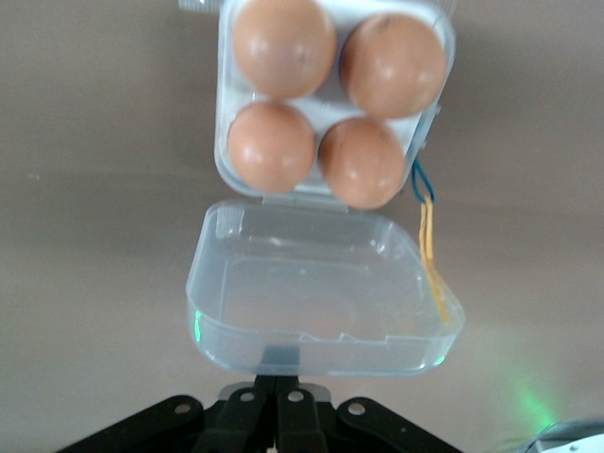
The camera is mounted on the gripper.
[request] Find the depth of the egg at (363, 163). Give it in inches. Format: JSON
[reply] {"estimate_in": 7.2}
[request] What's the range from the camera to the white tray at (329, 104)? Give it in inches. Format: JSON
[reply] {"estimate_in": 7.1}
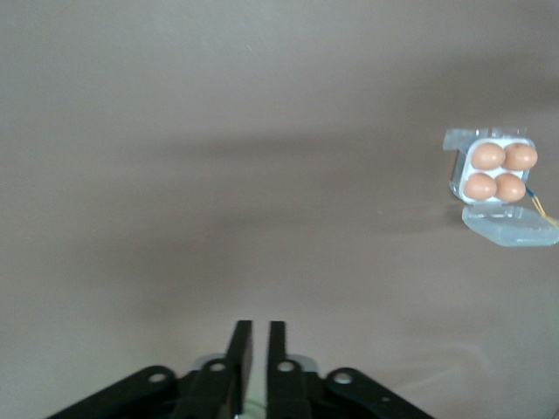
[request] Find the depth of the spot at (320, 316). Give it in inches. Format: JSON
[reply] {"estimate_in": 24.4}
[request] What's the range from the camera to the box at (497, 173)? Give it in inches. Format: JSON
[reply] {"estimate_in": 19.8}
